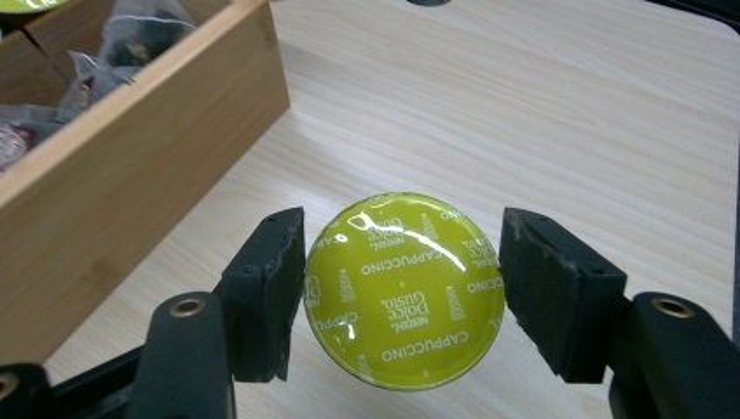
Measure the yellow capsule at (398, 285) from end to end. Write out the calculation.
Physical size ≈ 4.3 cm
Endpoints: (334, 221), (474, 362)
Size in pixels = sqrt((474 - 334)^2 + (362 - 221)^2) = 199 px
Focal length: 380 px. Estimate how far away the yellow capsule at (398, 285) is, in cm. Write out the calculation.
Distance from the camera = focal length * physical size / size in pixels = 380 * 4.3 / 199 = 8.2 cm
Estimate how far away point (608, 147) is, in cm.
24.2
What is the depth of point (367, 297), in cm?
8.0
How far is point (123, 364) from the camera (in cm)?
6.2
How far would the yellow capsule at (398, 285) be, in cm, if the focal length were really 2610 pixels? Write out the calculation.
Distance from the camera = focal length * physical size / size in pixels = 2610 * 4.3 / 199 = 56.4 cm
